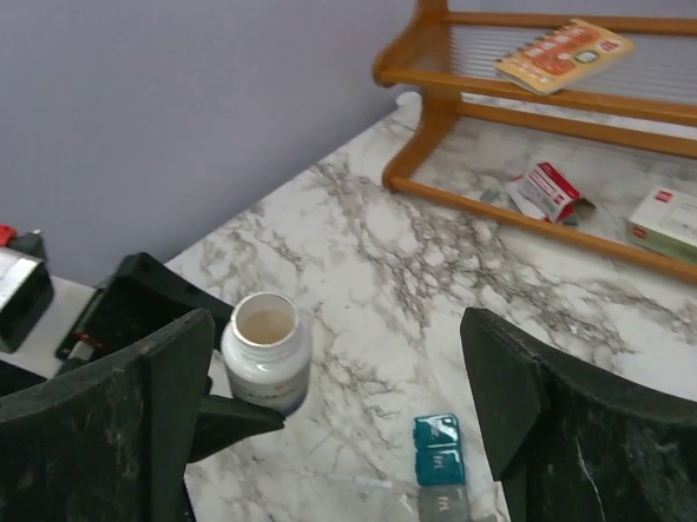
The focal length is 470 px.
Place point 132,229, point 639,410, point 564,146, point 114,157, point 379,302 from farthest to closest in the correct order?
point 132,229 → point 114,157 → point 564,146 → point 379,302 → point 639,410

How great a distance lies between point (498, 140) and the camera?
0.632 metres

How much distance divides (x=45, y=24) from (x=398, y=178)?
1.440 ft

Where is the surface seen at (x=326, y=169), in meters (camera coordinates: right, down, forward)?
(-0.034, -0.142, 0.721)

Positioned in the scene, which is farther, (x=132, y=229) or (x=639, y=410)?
(x=132, y=229)

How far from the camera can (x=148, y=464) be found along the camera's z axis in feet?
0.332

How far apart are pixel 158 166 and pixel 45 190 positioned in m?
0.144

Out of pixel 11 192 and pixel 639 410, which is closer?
pixel 639 410

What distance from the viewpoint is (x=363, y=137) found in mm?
741

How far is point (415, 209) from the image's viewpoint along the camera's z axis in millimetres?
605

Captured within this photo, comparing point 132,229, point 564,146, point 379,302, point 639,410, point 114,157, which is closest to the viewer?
point 639,410

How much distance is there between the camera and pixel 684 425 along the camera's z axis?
0.050 m

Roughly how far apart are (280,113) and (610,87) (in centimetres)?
46.1

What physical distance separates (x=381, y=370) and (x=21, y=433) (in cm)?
43.2

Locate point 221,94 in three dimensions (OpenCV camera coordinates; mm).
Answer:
(-178, -233, 651)

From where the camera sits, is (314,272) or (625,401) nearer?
(625,401)

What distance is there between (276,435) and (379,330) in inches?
5.95

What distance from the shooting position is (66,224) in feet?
2.120

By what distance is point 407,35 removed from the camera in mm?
547

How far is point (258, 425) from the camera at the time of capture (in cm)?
27.1

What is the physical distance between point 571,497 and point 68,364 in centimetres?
26.3

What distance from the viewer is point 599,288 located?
0.454m

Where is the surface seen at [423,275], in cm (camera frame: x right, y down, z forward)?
(8.7, 1.6, 53.5)
